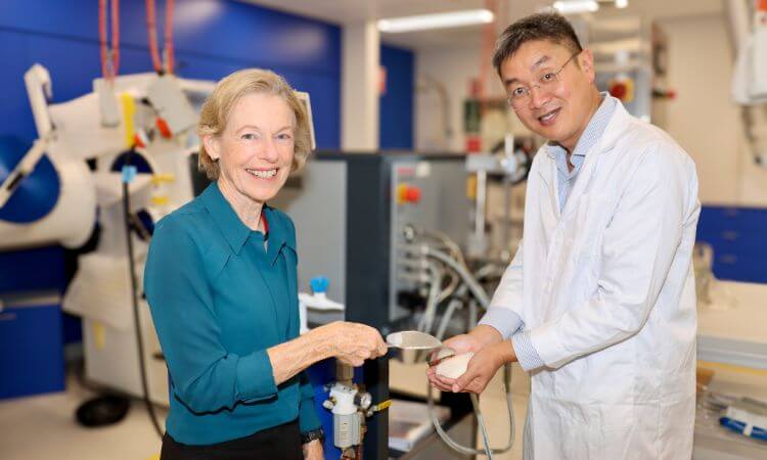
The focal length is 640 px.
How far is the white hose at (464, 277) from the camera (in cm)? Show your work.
Edge pixels: (429, 247), (489, 303)
Physical span ≈ 29.8 cm
Span in the image = √((489 − 429)² + (303 − 247)²) = 82 px
Distance from the camera = focal length × physical span / span in the image = 640 × 29.8 / 82 = 232.6 cm
